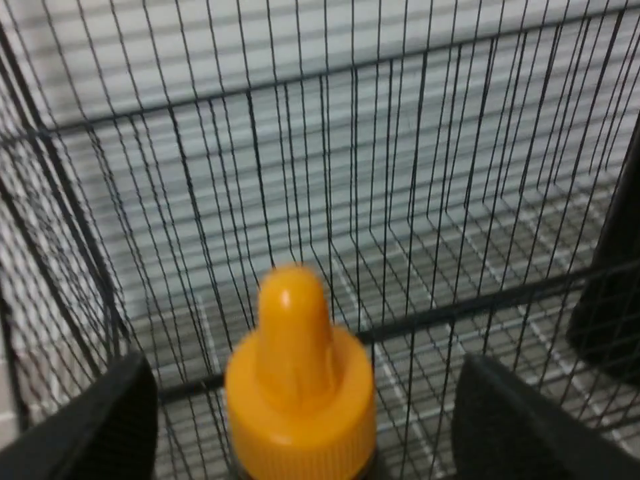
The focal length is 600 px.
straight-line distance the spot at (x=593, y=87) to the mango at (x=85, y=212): Not in the image.
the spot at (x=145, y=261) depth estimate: 35 cm.
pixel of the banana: Not in this picture.
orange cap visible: Y.
